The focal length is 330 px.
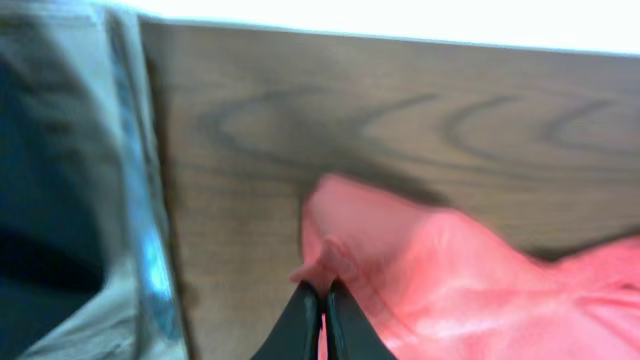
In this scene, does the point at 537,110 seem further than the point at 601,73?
No

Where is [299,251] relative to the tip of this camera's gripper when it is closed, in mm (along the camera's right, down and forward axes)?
(-15, 16, 133)

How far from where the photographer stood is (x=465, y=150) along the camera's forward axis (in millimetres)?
283

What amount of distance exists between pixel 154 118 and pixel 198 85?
43 mm

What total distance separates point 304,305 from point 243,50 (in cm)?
25.2

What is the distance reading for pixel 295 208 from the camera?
238 millimetres

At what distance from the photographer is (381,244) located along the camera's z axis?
232 mm

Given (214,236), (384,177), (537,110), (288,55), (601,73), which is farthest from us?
(601,73)

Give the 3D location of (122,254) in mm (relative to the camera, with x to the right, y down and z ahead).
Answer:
(-106, 39, 170)

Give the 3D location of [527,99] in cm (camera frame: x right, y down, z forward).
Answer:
(20.2, -8.0, 31.7)

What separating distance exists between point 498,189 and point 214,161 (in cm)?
23.4

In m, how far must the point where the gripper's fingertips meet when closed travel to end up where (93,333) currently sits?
0.13

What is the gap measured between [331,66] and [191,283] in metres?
0.21

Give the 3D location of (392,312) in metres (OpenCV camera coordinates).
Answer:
(0.048, 0.091, 0.223)

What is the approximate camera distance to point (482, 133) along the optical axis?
0.959 feet

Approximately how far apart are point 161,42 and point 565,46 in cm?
39.8

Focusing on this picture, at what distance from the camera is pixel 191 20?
0.27 meters

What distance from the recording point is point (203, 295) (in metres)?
0.21

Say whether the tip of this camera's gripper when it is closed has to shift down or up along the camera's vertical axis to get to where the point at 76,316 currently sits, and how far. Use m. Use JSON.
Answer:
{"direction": "down", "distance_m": 0.030}

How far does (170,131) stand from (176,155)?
2.0cm

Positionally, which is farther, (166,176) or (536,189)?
(536,189)

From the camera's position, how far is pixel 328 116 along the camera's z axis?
0.27m

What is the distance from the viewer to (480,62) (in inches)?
12.66

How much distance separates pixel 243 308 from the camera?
0.21 meters

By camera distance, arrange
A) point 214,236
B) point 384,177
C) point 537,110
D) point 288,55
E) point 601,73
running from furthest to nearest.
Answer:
point 601,73 > point 537,110 > point 288,55 > point 384,177 > point 214,236

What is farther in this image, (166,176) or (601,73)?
(601,73)

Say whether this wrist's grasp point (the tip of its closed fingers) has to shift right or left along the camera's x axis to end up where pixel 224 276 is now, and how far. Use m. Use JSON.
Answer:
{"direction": "left", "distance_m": 0.064}
